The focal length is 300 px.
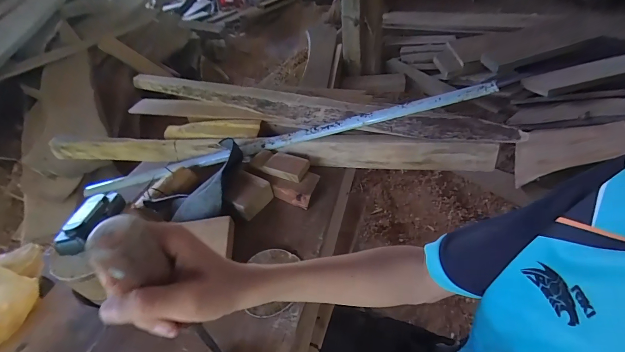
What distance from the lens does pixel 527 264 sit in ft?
0.746

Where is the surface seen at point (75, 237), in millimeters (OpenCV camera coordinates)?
(-291, 76, 373)

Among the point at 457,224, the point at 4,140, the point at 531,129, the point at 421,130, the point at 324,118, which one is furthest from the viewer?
the point at 4,140

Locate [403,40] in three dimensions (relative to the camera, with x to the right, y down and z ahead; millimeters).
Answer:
(695, -1031, 2328)

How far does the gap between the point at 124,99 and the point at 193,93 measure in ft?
4.979

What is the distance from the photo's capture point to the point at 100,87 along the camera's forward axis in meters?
1.838

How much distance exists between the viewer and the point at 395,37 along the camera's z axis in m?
2.391

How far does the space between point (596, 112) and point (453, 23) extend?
129.3cm

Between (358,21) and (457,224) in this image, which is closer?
(457,224)

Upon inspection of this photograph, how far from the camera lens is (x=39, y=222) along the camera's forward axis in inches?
53.28

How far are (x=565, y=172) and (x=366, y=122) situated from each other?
1270 millimetres

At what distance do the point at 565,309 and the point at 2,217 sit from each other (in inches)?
86.66

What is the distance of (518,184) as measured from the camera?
4.442ft

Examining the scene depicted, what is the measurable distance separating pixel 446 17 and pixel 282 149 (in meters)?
2.478

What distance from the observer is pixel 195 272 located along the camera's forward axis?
8.20 inches

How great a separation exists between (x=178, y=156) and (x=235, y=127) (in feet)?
0.427

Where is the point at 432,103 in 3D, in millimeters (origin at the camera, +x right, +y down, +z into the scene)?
(200, -121, 507)

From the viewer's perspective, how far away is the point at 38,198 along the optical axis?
138.9cm

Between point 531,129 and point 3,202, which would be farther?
point 3,202

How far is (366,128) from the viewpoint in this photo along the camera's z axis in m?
0.532

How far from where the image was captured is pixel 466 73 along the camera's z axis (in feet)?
5.873

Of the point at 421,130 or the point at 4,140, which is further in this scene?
the point at 4,140

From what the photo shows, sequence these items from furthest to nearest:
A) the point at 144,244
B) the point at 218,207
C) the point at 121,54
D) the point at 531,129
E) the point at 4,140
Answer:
1. the point at 121,54
2. the point at 4,140
3. the point at 531,129
4. the point at 218,207
5. the point at 144,244
